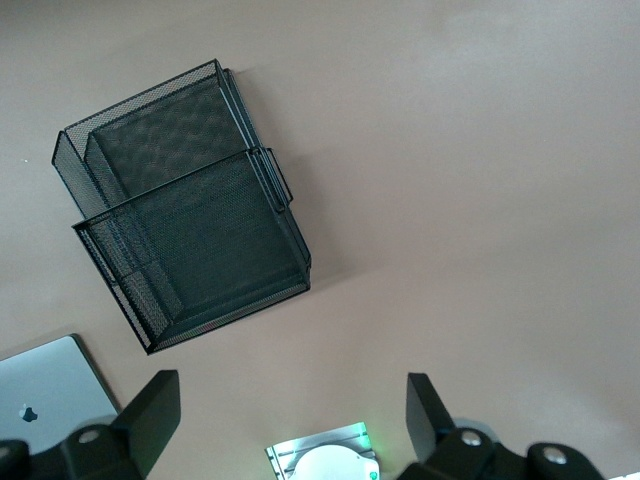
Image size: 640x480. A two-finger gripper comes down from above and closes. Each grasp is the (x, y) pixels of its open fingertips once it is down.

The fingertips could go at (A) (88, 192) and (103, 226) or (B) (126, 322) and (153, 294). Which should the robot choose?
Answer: B

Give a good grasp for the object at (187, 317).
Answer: [[181, 165], [193, 200]]

